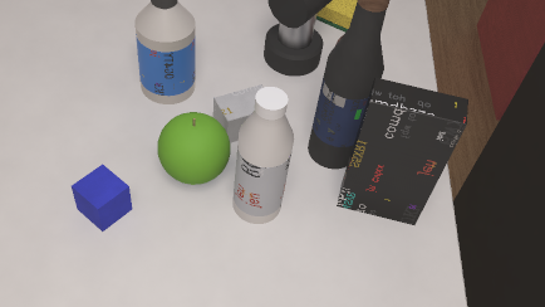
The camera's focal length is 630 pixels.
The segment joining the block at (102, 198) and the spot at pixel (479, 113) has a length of 179.7 cm.
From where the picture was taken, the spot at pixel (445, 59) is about 235.8 cm away.
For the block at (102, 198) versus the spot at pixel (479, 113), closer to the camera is the block at (102, 198).
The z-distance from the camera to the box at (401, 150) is 62.6 cm.
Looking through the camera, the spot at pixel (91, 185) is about 64.8 cm away.
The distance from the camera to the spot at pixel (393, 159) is 63.8 cm.
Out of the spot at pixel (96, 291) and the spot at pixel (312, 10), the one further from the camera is the spot at pixel (312, 10).
